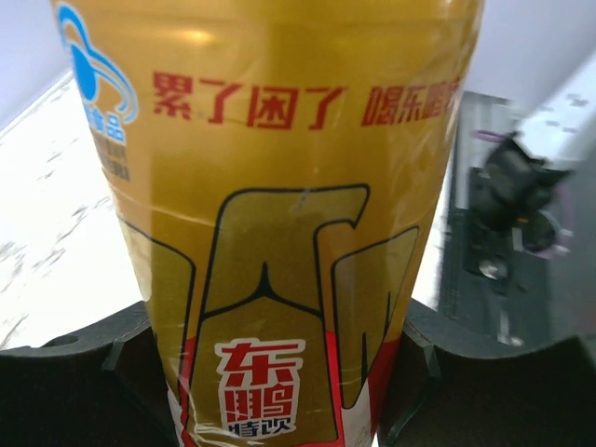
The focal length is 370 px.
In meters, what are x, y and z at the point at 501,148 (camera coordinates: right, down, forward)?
(0.246, -0.098, 0.445)

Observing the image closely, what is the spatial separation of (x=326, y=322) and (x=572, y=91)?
1.448 ft

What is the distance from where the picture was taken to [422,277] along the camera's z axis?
1.604 ft

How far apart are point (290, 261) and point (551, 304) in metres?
0.536

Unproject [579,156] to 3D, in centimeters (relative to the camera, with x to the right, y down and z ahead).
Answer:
(30.6, -7.8, 39.6)

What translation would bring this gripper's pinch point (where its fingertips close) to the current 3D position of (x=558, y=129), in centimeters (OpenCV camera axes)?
(28.3, -12.4, 23.8)

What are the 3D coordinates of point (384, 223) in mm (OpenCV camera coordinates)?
(15, -1, 64)

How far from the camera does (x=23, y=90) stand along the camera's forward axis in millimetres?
619

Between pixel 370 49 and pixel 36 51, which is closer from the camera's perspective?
pixel 370 49

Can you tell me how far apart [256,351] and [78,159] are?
24.29 inches

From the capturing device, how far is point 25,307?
432 millimetres

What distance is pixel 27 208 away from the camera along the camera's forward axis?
0.512m

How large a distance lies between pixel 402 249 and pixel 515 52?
738 mm

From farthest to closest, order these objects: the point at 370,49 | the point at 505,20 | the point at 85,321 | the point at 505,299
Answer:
the point at 505,20 → the point at 505,299 → the point at 85,321 → the point at 370,49

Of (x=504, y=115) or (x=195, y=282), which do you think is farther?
(x=504, y=115)

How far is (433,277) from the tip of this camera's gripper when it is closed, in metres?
0.390

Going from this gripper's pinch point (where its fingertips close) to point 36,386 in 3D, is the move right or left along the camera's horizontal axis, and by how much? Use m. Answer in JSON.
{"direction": "left", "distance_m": 0.017}

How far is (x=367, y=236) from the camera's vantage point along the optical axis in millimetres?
63

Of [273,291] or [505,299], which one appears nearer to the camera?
[273,291]

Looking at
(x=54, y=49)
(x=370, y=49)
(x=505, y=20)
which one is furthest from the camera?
(x=54, y=49)

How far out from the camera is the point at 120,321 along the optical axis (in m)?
0.085

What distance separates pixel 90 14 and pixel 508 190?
48.8 centimetres

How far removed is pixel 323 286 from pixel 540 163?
1.447ft

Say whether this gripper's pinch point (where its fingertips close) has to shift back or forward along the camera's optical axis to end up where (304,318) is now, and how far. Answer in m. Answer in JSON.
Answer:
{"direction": "back", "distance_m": 0.082}

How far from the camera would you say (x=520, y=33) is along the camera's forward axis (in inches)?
24.00

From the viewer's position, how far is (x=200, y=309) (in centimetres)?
6.6

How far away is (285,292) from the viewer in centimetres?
6.4
